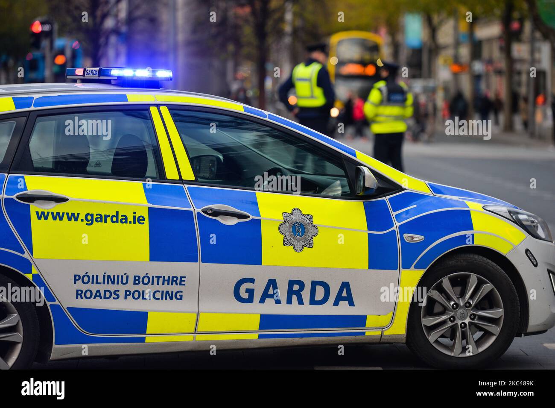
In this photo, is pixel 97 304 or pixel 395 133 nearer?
pixel 97 304

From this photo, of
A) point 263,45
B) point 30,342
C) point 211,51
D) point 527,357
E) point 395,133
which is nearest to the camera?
point 30,342

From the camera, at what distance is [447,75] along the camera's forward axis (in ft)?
239

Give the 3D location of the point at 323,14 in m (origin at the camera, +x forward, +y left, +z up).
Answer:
(32.12, -1.53, 6.30)

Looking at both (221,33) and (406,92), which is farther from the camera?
(221,33)

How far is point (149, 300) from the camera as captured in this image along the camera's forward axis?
15.5 ft

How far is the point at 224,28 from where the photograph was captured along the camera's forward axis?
3278cm

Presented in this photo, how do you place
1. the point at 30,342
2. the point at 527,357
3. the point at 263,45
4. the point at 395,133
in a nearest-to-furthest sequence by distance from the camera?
the point at 30,342 < the point at 527,357 < the point at 395,133 < the point at 263,45

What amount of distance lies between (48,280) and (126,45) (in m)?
27.9

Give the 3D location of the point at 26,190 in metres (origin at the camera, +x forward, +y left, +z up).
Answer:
(4.62, 1.20, 0.06)

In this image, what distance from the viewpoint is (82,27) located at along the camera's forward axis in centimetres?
2705

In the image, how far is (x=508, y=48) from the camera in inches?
1469

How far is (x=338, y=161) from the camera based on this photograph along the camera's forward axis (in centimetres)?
514

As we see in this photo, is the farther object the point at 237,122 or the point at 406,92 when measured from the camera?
the point at 406,92

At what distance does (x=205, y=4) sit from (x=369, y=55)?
1171 centimetres

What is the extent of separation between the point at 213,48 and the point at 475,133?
40.4 feet

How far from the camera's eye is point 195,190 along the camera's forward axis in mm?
4820

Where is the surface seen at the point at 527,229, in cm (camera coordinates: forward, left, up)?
(533, -138, -14)

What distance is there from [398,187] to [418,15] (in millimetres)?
48529

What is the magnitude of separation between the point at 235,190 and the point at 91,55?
23.8 m

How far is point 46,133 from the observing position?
4.77 m

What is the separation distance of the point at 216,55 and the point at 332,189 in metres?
32.2

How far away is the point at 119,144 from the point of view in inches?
191
